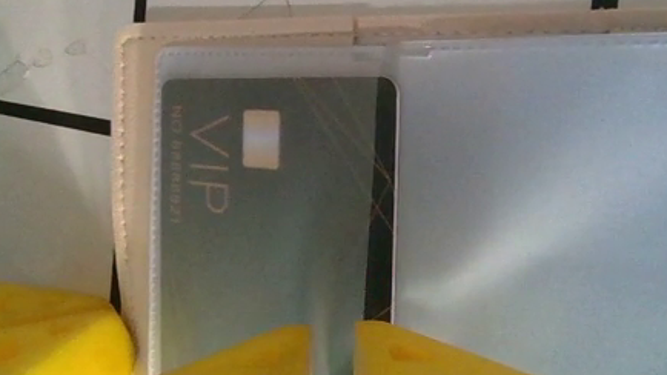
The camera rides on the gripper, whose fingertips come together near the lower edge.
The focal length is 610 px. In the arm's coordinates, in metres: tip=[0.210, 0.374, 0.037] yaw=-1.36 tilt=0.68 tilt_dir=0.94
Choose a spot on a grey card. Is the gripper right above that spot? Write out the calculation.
Grey card: at (272, 219)
Spot straight below the gripper: (377, 327)
Gap right in the picture ≈ -0.022 m
Gap up in the picture ≈ 0.019 m
Picture right, in the arm's axes = (cos(yaw), sin(yaw)) = (cos(-1.36), sin(-1.36)) = (0.209, -0.978)
Picture up, in the arm's axes = (-sin(yaw), cos(yaw)) = (0.978, 0.209)
Move = gap right × picture right + gap up × picture up = -0.022 × (0.209, -0.978) + 0.019 × (0.978, 0.209) = (0.014, 0.025) m
Goal = tip + move = (0.210, 0.374) + (0.014, 0.025) = (0.224, 0.399) m
Distance to move = √(0.014² + 0.025²) = 0.029 m
Lined up (within 0.02 m)? 0.029 ≥ 0.02, so no
